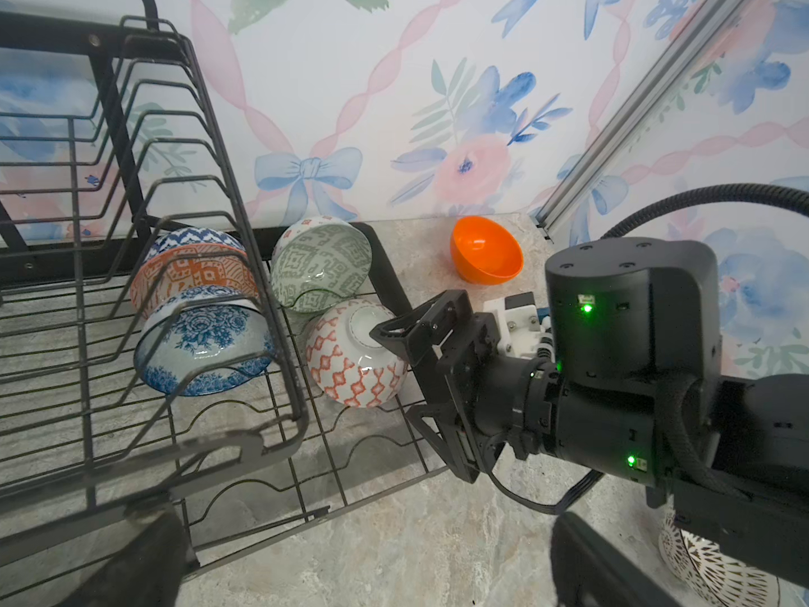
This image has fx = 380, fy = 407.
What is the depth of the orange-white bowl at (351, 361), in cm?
36.9
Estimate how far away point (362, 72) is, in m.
0.42
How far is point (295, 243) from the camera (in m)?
0.43
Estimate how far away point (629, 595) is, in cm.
6.6
